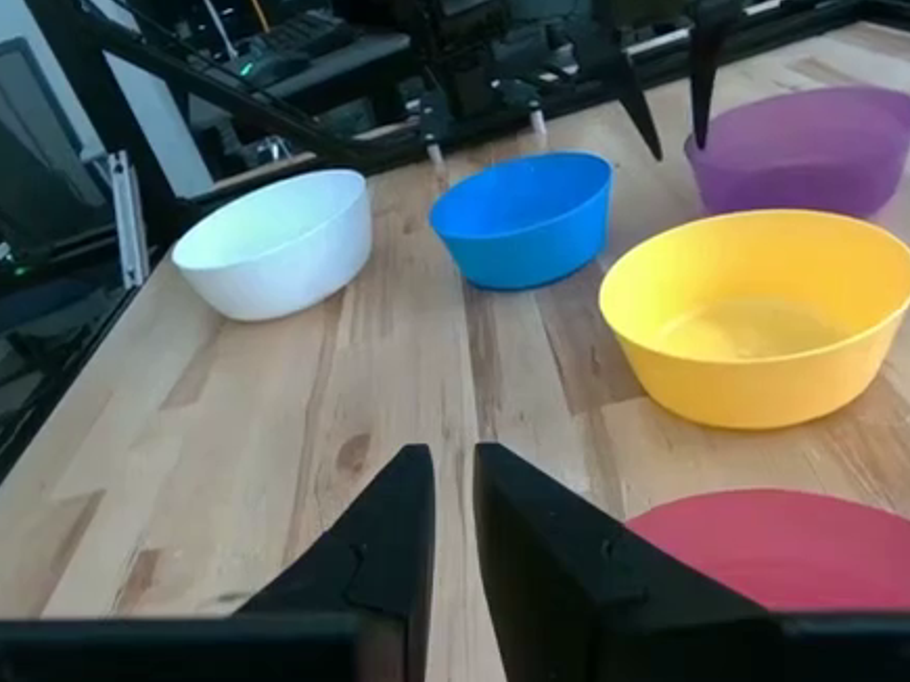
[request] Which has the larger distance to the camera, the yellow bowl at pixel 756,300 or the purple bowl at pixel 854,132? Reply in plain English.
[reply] I'd go with the purple bowl.
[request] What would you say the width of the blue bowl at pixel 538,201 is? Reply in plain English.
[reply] Probably around 9.8 cm.
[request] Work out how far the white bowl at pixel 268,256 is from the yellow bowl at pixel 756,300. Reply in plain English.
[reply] Approximately 30.1 cm.
